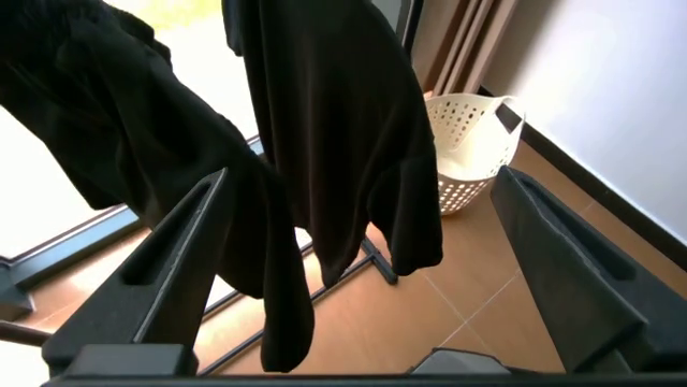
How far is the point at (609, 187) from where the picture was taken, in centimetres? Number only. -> 135.5
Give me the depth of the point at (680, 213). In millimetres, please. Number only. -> 1210
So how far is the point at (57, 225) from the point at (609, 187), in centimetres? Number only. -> 218.2
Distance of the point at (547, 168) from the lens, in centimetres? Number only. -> 151.5
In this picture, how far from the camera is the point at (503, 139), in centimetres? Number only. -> 123.6
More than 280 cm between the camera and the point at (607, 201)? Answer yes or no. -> no
